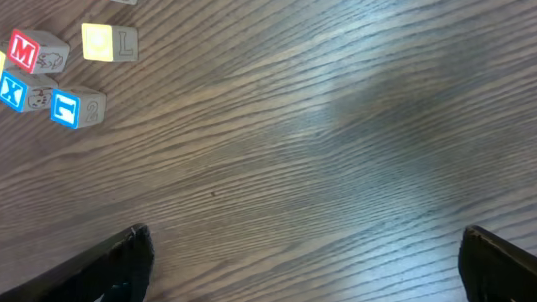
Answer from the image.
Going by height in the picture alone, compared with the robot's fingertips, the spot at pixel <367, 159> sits higher.
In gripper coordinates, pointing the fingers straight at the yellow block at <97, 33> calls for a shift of 172 mm to the left and 28 mm up.
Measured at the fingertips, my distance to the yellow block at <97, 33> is 266 mm.
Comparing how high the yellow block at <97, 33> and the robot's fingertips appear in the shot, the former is higher.
